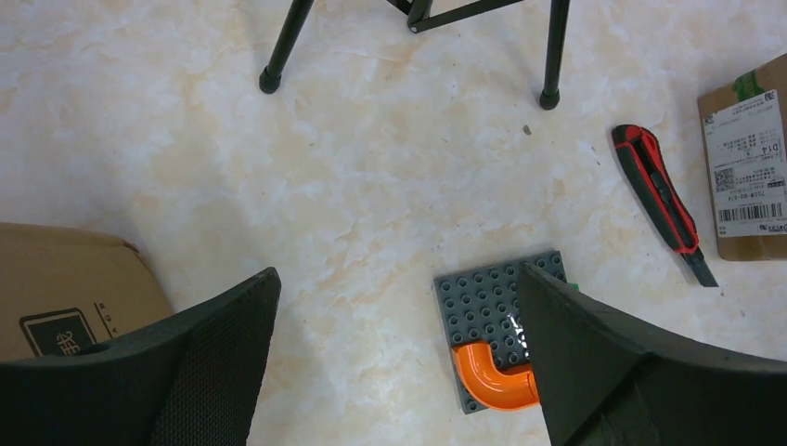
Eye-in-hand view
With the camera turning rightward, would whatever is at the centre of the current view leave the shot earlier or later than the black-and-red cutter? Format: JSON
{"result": "earlier"}
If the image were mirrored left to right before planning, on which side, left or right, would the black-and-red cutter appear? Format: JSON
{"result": "left"}
